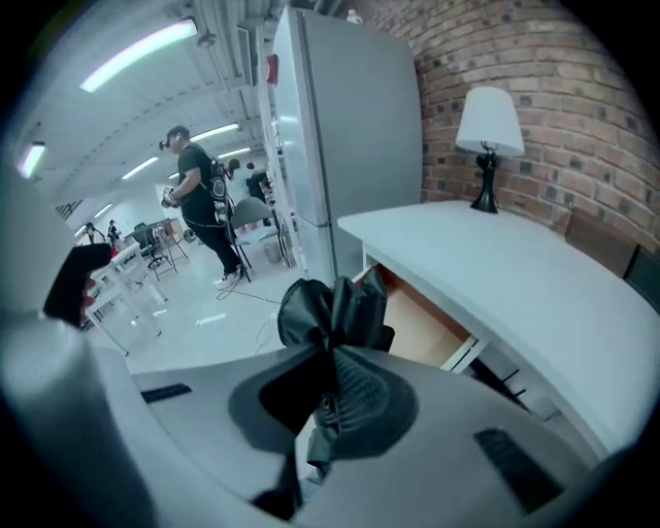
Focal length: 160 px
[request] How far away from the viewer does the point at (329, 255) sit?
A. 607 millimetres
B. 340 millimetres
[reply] A
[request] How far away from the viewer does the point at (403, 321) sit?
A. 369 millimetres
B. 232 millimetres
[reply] A
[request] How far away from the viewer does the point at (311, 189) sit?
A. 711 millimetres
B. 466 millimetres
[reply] B
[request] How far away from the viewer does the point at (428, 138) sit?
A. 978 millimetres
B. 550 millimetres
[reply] B
